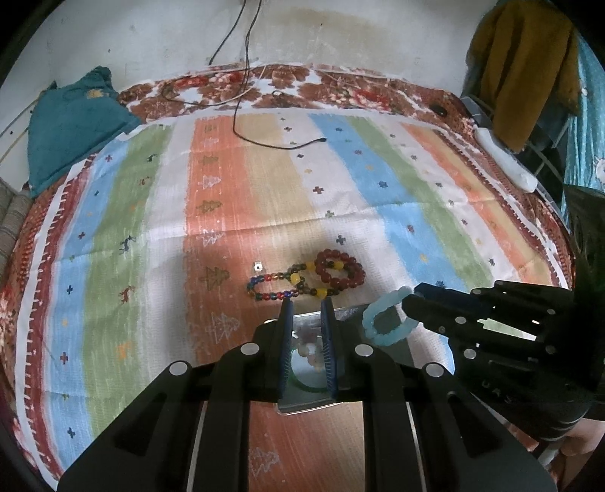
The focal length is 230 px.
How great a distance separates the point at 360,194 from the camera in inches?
16.29

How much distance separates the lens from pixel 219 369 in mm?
64

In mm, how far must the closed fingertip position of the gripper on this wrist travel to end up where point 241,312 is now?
159

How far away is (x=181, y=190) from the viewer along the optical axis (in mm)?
359

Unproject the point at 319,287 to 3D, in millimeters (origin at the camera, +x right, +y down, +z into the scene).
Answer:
(17, 48, 302)

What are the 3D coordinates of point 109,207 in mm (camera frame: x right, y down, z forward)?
(-367, -78, 313)

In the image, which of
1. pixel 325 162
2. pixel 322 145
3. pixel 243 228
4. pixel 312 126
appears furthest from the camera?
pixel 312 126

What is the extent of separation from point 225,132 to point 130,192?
0.852 ft

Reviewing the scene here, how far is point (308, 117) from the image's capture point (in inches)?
22.73

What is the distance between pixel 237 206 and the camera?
0.359 meters

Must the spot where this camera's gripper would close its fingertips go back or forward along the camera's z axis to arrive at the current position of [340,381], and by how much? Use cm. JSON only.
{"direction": "back", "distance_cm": 6.6}

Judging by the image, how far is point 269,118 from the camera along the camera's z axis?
0.537m

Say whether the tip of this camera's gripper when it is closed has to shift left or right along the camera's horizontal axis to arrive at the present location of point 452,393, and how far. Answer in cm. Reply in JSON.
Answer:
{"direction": "right", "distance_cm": 4.5}

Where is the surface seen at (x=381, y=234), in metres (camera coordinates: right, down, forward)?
(0.123, -0.025, 0.367)

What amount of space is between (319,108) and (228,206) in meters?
0.489

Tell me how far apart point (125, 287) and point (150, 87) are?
0.797 meters

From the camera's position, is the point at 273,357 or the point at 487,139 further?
the point at 487,139

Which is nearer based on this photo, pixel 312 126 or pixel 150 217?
pixel 150 217

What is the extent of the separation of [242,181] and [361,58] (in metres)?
0.870

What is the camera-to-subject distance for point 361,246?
35.1 cm

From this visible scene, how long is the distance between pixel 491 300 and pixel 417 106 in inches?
39.38

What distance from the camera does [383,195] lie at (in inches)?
16.66

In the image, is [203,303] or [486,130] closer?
[203,303]

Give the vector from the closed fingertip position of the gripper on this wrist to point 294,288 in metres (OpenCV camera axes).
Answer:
(-0.015, 0.014, 0.165)

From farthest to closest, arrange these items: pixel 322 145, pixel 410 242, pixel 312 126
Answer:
pixel 312 126, pixel 322 145, pixel 410 242

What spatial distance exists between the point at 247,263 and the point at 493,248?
523 mm

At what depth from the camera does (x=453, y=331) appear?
4.19 inches
